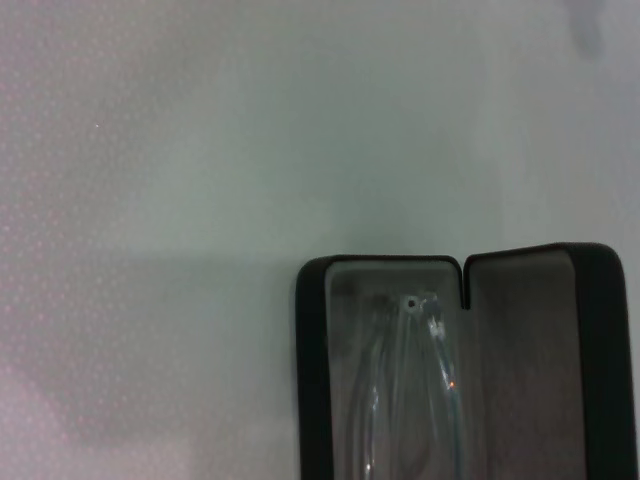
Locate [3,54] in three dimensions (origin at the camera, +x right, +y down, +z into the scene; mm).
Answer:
(-79, -46, 149)

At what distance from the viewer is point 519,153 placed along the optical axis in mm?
281

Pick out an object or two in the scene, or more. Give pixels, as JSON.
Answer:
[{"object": "glasses", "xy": [421, 390]}, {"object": "case", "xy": [455, 360]}]

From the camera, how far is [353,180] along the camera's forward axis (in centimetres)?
21.6

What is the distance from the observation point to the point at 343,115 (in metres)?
0.216

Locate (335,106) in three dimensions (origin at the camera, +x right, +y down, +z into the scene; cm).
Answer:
(0.3, -4.8, 21.4)

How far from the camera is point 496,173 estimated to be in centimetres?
26.8

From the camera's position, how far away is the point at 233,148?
0.187m

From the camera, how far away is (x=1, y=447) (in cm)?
14.3

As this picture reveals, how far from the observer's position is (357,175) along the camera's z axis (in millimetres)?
217

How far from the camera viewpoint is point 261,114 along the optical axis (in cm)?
19.4

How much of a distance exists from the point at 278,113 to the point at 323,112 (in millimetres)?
19
